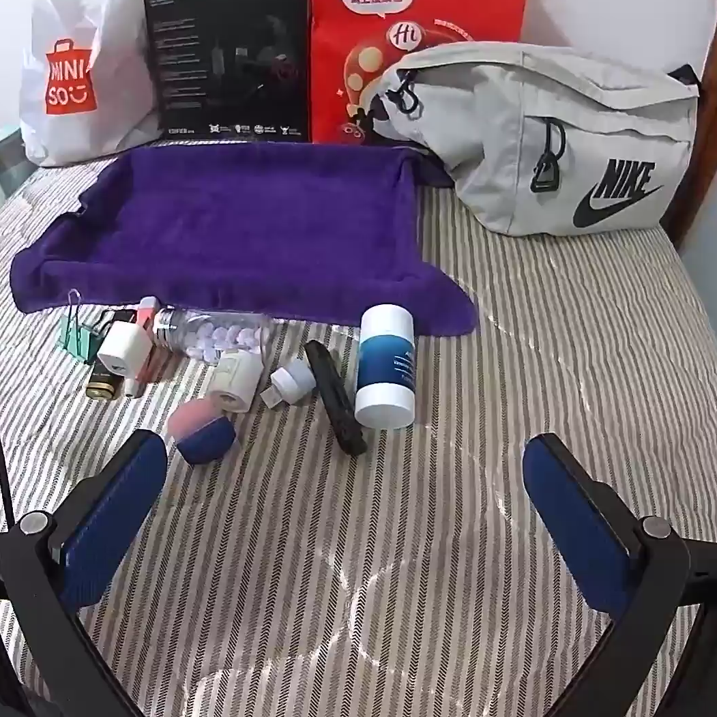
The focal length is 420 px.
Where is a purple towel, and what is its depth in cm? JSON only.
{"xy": [242, 218], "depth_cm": 38.9}
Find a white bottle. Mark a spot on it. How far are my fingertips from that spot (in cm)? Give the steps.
Where the fingertips would meet: at (349, 429), depth ≈ 12.9 cm
White bottle: at (387, 368), depth ≈ 24.6 cm
Forward = object depth - fingertip depth = 24.6 - 12.9 = 11.7 cm
Right of the fingertips ≈ 2.3 cm
Down from the fingertips ≈ -0.4 cm
Total distance = sqrt(forward^2 + right^2 + down^2) = sqrt(11.7^2 + 2.3^2 + (-0.4)^2) = 11.9 cm
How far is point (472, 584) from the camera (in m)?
0.19
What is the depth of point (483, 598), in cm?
18.3
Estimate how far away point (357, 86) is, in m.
0.42
